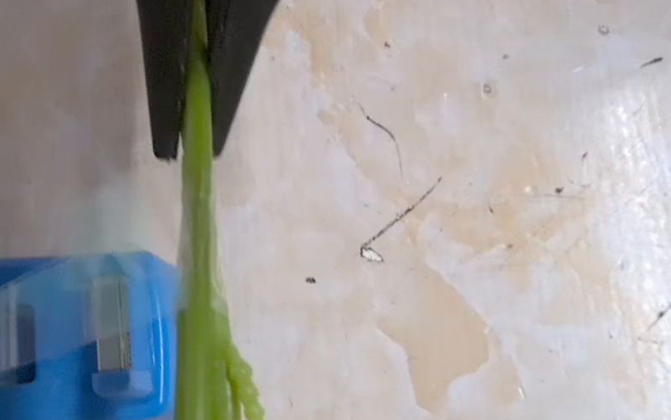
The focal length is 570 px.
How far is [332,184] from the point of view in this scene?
20.4 centimetres

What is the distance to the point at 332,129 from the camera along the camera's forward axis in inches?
8.29

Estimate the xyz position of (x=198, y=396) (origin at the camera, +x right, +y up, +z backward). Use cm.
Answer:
(-2.1, -2.7, -8.4)

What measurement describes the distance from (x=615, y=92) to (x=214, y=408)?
0.176m

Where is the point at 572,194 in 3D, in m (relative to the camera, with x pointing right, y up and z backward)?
(0.070, 0.002, -0.201)

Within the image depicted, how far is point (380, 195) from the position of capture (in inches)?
7.96

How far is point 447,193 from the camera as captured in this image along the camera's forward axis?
0.663ft

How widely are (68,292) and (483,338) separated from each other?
0.128m

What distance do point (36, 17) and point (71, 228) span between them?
92mm

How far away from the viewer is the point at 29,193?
0.205m

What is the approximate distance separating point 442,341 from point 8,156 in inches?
6.87

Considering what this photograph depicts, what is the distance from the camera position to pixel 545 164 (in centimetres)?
20.5

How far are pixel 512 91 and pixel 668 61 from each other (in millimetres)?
46

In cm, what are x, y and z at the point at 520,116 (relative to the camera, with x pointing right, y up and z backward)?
(5.7, 2.7, -21.0)

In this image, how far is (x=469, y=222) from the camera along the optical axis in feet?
0.652

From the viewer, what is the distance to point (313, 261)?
0.639 ft

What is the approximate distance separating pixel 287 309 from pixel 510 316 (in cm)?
6.8

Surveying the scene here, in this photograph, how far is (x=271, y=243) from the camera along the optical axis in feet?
0.646
